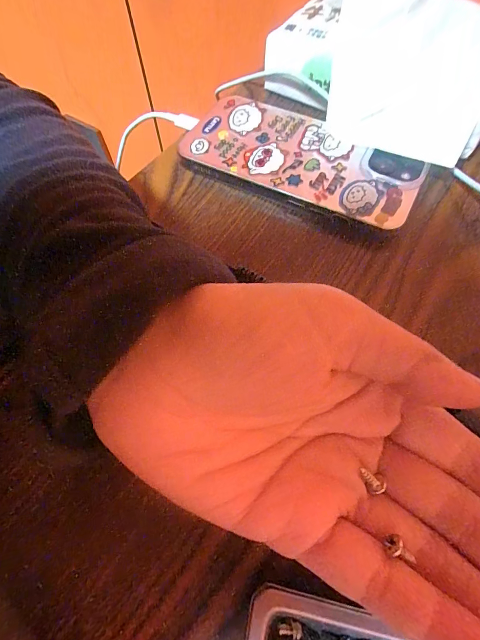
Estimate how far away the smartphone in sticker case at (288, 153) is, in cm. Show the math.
Edge pixels: (199, 120), (415, 199)
Real size: about 13.9 cm
Size in pixels = sqrt((415 - 199)^2 + (199 - 120)^2) = 230 px
Focal length: about 340 px
Depth = focal length * real size / size in pixels = 340 * 13.9 / 230 = 20.5 cm
